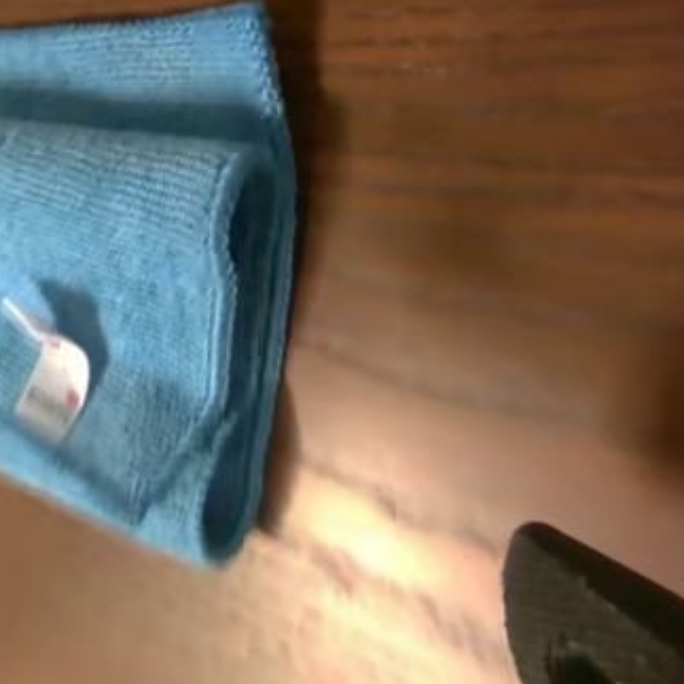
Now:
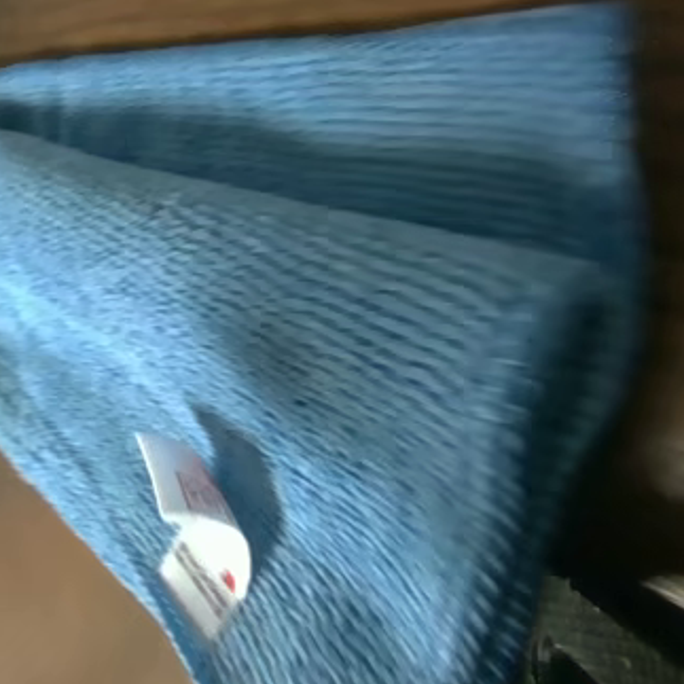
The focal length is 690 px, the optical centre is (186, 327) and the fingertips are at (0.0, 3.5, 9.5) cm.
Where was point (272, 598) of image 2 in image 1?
[106, 397]
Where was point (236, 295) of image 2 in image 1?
[66, 187]
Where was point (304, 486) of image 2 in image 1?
[121, 311]
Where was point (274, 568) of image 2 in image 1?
[106, 378]
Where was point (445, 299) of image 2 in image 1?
[189, 168]
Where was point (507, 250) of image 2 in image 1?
[220, 142]
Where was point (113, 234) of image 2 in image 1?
out of view
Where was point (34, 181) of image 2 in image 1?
out of view
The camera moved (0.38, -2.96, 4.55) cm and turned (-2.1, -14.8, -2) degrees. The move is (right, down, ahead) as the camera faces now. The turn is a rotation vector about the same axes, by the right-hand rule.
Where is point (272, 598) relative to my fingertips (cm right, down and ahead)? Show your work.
In image 1: (106, 397)
Lens distortion: small
With the camera's turn undone = (106, 397) rotated by (2.1, 14.8, 2) degrees = (283, 372)
Parallax in y = 372 - 598 = -226 px
Pixels from centre = 372 - 327 = 45 px
Depth = (focal length * move down - pixels from centre * move ahead) / parallax = (690 * (-2.96) - 45 * 4.55) / (-226) = (-2042.4 - 204.75) / (-226) = -2247.15 / (-226) = 9.9 cm
Right of the camera = (x - centre x) * depth / focal length = (272 - 186) * 9.9 / 690 = 1.2 cm
Down from the camera = (y - centre y) * depth / focal length = (598 - 327) * 9.9 / 690 = 3.9 cm
From the fingertips = (right, down, depth) - fingertips = (1.2, 3.9, 9.9) - (0.0, 3.5, 9.5) = (1.2, 0.4, 0.4) cm
Between the fingers? yes
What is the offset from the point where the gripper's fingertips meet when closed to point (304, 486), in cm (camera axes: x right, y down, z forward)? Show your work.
In image 1: (121, 311)
Lens distortion: small
With the camera's turn undone = (121, 311) rotated by (2.1, 14.8, 2) degrees = (302, 286)
Parallax in y = 286 - 486 = -200 px
Pixels from centre = 286 - 327 = -41 px
Depth = (focal length * move down - pixels from centre * move ahead) / parallax = (690 * (-2.96) - (-41) * 4.55) / (-200) = (-2042.4 - (-186.55)) / (-200) = -1855.85 / (-200) = 9.3 cm
Right of the camera = (x - centre x) * depth / focal length = (304 - 186) * 9.3 / 690 = 1.6 cm
Down from the camera = (y - centre y) * depth / focal length = (486 - 327) * 9.3 / 690 = 2.1 cm
From the fingertips = (right, down, depth) - fingertips = (1.6, 2.1, 9.3) - (0.0, 3.5, 9.5) = (1.6, -1.4, -0.2) cm
Between the fingers? maybe
